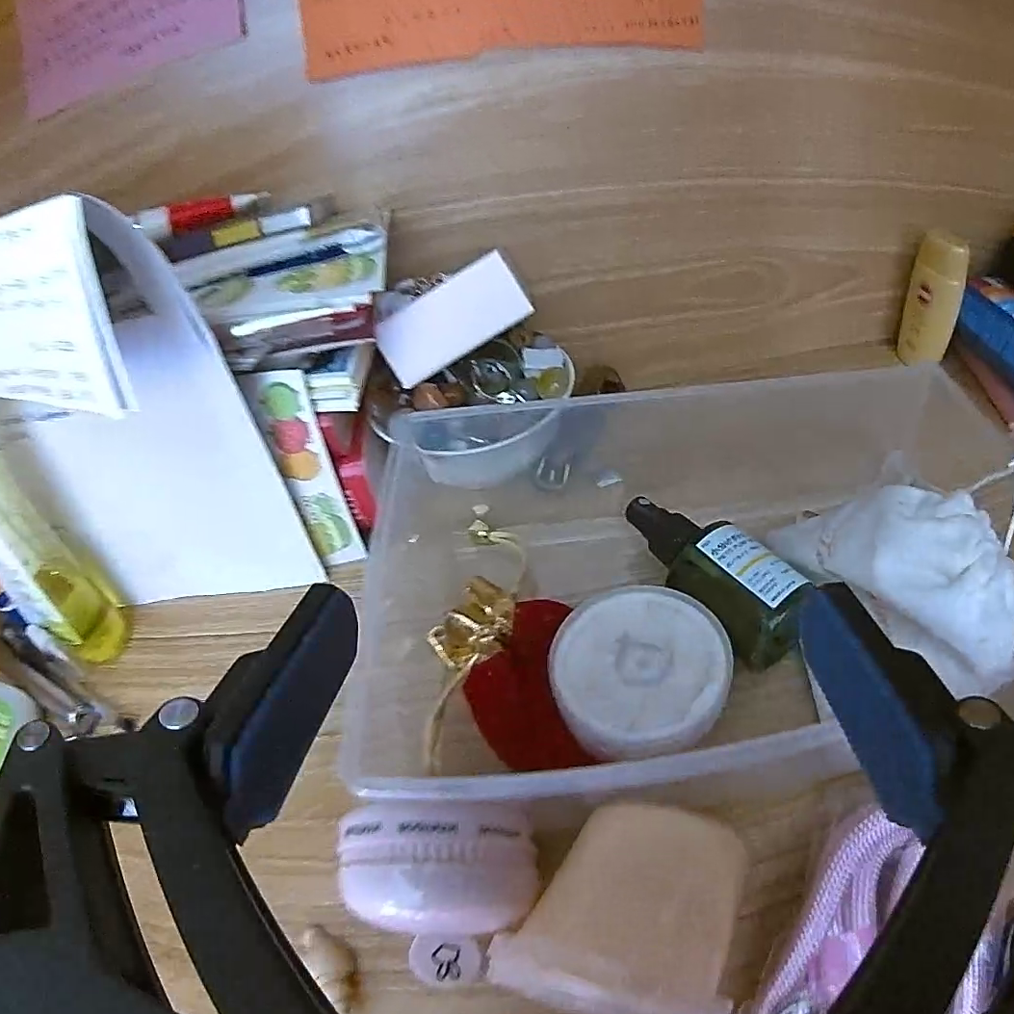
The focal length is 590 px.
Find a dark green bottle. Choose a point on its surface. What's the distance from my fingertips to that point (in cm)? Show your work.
Where the fingertips would meet: pixel (579, 584), depth ≈ 13.1 cm
Dark green bottle: pixel (726, 577), depth ≈ 20.8 cm
Forward = object depth − fingertip depth = 20.8 − 13.1 = 7.7 cm
Right of the fingertips ≈ 5.4 cm
Down from the fingertips ≈ 1.9 cm
Total distance = √(forward² + right² + down²) = √(7.7² + 5.4² + 1.9²) = 9.6 cm
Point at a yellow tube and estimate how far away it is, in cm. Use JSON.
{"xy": [933, 298], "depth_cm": 34.4}
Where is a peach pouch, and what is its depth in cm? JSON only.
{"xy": [639, 914], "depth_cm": 11.0}
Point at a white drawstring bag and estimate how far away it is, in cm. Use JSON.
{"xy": [928, 567], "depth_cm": 16.4}
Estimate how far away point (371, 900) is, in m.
0.117
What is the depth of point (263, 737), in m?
0.067
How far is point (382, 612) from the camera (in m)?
0.178
